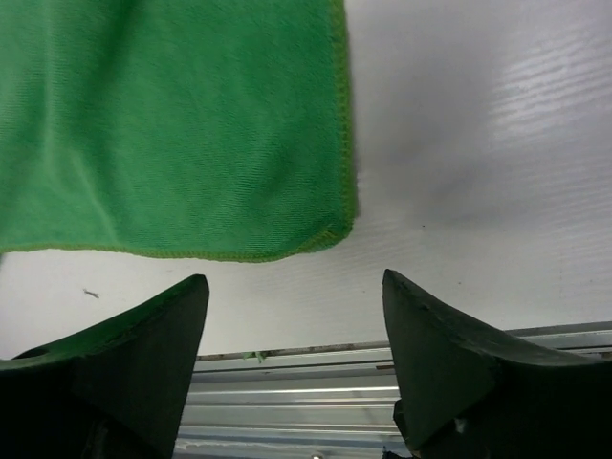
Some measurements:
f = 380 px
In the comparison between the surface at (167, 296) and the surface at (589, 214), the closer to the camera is the surface at (167, 296).
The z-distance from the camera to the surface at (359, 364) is 0.23 m.
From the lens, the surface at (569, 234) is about 0.15 m away.
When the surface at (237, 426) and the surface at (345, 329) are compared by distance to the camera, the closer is the surface at (345, 329).
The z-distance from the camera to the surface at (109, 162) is 0.20 m.
